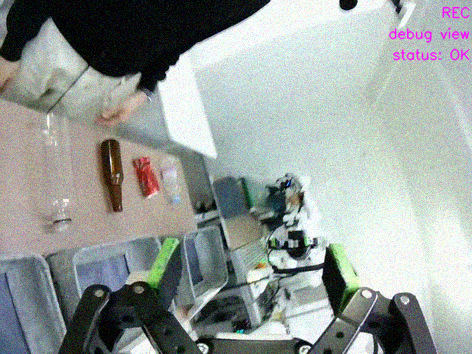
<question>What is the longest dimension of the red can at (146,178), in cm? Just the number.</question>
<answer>12.3</answer>
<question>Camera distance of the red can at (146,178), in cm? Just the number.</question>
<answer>79.1</answer>
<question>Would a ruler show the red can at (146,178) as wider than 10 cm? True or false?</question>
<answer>false</answer>
